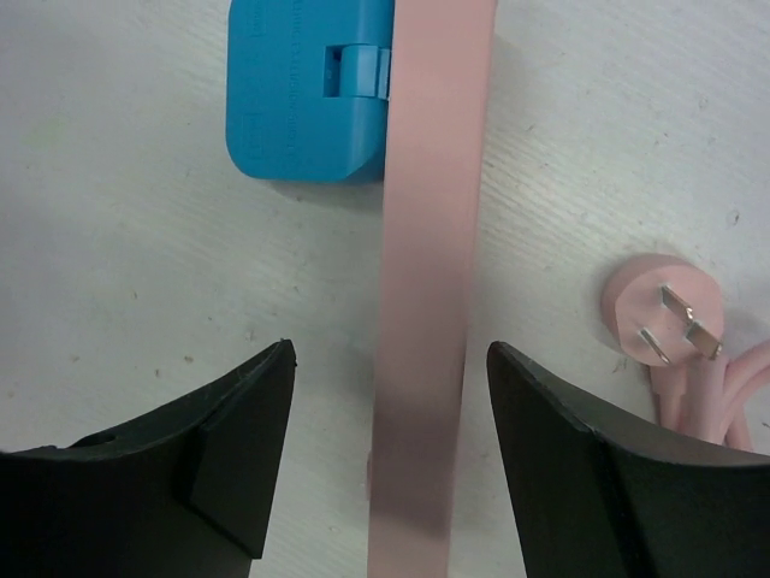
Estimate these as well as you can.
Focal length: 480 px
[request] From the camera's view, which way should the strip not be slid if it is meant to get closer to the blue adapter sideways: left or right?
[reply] Right
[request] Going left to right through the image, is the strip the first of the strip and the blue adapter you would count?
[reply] No
